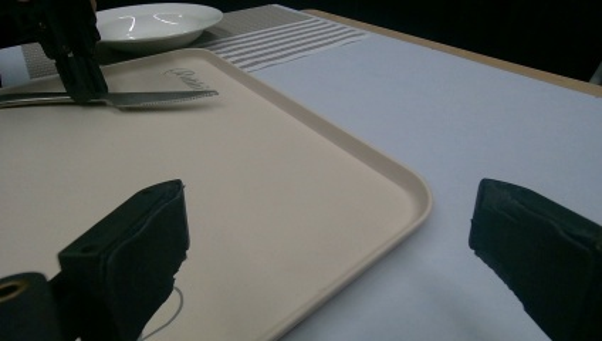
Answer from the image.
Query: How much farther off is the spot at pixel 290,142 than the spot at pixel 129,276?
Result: 0.20 m
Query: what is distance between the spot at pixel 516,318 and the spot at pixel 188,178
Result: 0.21 m
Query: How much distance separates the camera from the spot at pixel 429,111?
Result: 0.31 m
